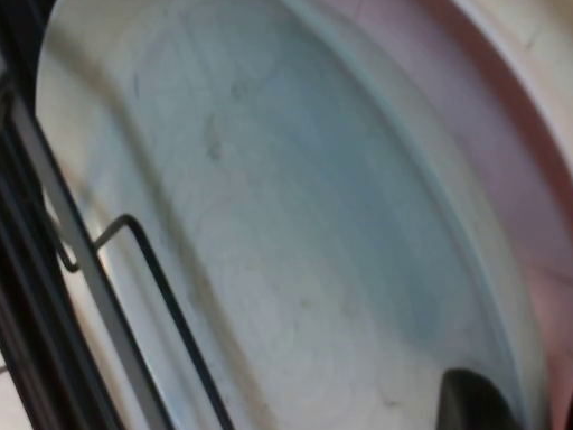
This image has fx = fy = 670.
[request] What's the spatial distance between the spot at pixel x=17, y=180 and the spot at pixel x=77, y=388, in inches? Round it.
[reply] 3 inches.
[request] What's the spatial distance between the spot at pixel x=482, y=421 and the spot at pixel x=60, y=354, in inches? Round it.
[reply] 8 inches.
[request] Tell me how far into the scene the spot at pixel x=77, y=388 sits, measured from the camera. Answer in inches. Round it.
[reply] 10 inches.
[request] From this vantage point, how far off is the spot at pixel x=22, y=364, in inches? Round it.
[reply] 10 inches.
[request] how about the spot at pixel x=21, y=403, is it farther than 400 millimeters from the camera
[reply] No.
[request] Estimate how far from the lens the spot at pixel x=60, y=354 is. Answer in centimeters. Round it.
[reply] 25 centimeters.
